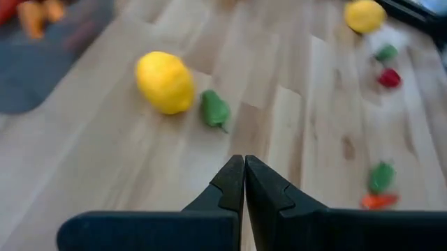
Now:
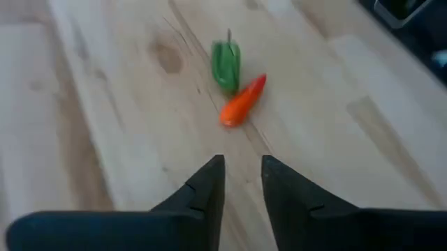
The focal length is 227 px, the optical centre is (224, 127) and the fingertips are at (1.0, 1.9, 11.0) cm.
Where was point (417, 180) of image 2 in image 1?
out of view
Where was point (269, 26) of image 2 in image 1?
[416, 169]
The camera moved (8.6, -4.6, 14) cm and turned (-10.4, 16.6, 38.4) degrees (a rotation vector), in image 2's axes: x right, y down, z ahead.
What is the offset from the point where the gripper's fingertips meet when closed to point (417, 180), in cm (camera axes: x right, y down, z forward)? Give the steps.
Same point in image 1: out of view, so can't triangulate
Depth ~ 16.9 cm
Right of the camera = (x - centre x) * depth / focal length = (417 - 224) * 16.9 / 227 = 14.4 cm
Down from the camera = (y - centre y) * depth / focal length = (180 - 127) * 16.9 / 227 = 3.9 cm
Offset = (right, down, depth) - fingertips = (14.4, 3.9, 16.9) - (1.0, 1.9, 11.0) = (13.4, 2.0, 5.9) cm
Would the fingertips close on that exact spot? no
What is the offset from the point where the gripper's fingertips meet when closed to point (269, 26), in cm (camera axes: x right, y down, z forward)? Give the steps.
Same point in image 1: (416, 169)
Lens distortion: small, but the point shifts too little to triangulate reliably
Depth ~ 21.6 cm
Right of the camera = (x - centre x) * depth / focal length = (269 - 224) * 21.6 / 227 = 4.3 cm
Down from the camera = (y - centre y) * depth / focal length = (26 - 127) * 21.6 / 227 = -9.6 cm
Offset = (right, down, depth) - fingertips = (4.3, -9.6, 21.6) - (1.0, 1.9, 11.0) = (3.3, -11.5, 10.6) cm
Would the fingertips close on that exact spot? no
